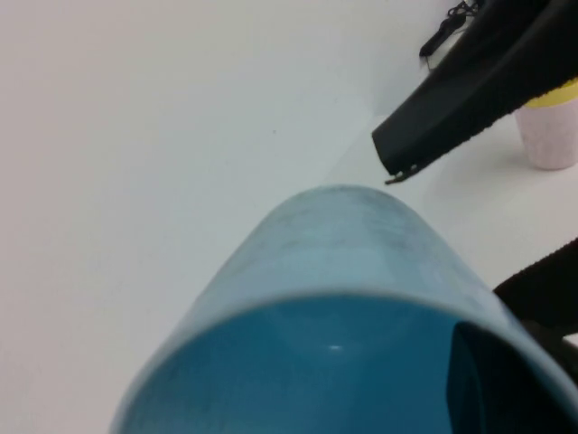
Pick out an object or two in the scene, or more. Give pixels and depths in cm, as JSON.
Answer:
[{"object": "pinkish cup", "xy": [549, 135], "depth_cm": 58.2}]

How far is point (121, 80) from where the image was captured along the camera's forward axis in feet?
1.65

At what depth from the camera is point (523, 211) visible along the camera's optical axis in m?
0.59

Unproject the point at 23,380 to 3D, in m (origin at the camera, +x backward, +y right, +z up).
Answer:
(-0.459, -0.222, -0.131)

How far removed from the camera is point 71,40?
0.46 metres

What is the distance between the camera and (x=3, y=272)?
43.8 cm

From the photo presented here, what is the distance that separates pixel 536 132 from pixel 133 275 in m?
0.44

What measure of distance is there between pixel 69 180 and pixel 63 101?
0.07 meters

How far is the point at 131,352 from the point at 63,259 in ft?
0.40

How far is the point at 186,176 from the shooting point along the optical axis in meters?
0.57

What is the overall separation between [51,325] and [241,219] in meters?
0.24

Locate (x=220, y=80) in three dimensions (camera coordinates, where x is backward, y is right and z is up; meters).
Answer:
(-0.590, -0.075, 0.153)

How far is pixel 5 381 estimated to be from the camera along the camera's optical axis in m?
0.45

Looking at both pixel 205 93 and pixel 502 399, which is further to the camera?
pixel 205 93

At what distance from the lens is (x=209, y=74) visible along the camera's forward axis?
577mm

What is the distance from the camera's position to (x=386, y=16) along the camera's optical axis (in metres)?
0.80

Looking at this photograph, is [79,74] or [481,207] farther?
[481,207]

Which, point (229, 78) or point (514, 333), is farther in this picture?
point (229, 78)
